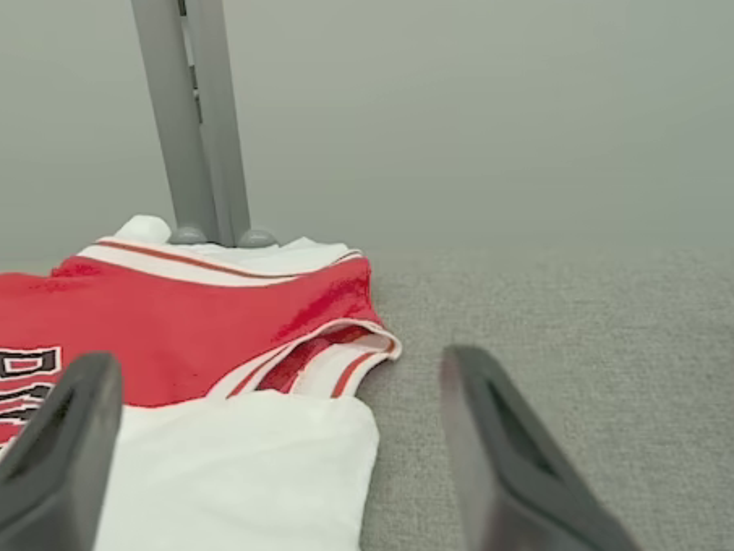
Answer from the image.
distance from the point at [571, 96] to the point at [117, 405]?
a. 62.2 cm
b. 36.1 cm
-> a.
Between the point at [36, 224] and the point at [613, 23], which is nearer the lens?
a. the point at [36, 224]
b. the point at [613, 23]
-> b.
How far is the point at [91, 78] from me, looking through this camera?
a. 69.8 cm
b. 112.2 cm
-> a.
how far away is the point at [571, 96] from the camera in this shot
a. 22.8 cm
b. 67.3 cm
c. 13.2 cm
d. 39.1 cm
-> b.
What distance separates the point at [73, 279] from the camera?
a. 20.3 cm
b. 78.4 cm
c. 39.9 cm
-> c.
